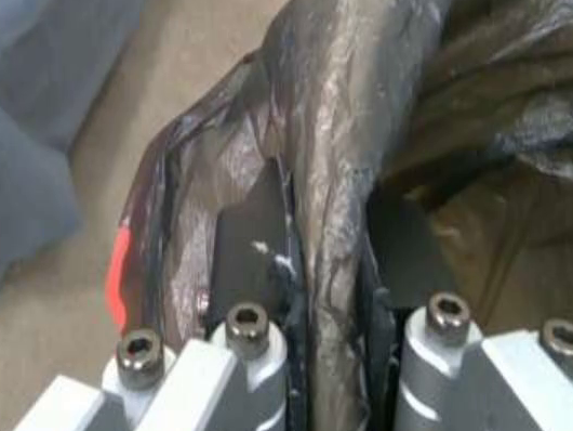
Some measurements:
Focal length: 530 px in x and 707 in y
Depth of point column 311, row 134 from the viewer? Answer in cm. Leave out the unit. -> 12.0
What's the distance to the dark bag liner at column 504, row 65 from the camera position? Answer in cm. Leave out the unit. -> 18.9
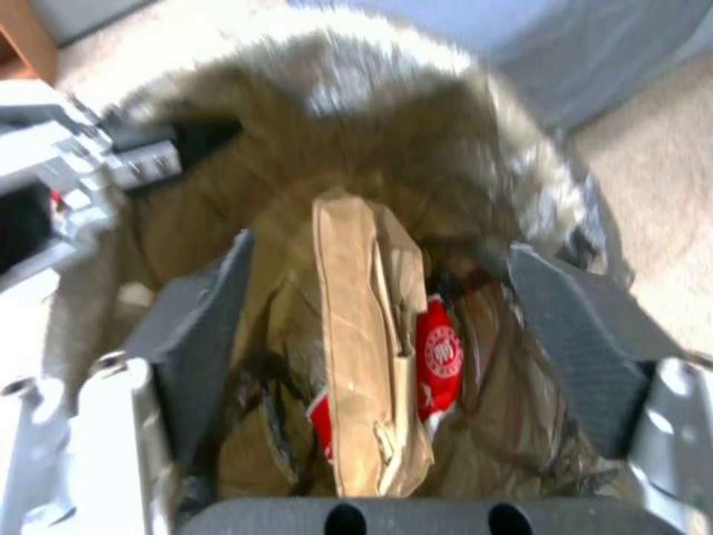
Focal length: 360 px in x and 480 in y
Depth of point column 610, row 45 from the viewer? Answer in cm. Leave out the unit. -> 54.4
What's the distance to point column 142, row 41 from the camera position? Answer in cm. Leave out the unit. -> 137.2
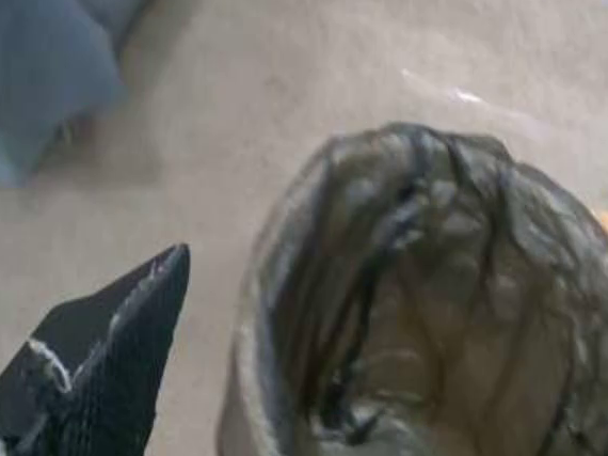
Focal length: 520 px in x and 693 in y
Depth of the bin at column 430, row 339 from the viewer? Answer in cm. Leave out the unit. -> 45.5
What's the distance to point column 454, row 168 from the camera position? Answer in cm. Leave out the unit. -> 35.0
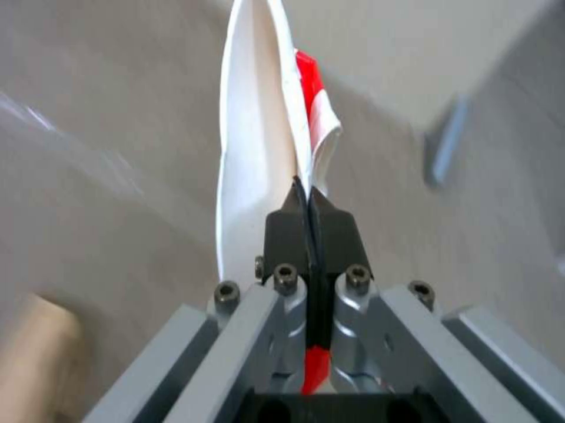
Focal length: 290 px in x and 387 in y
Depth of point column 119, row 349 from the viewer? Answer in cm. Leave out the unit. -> 36.7
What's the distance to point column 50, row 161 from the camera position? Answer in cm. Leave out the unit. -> 43.1
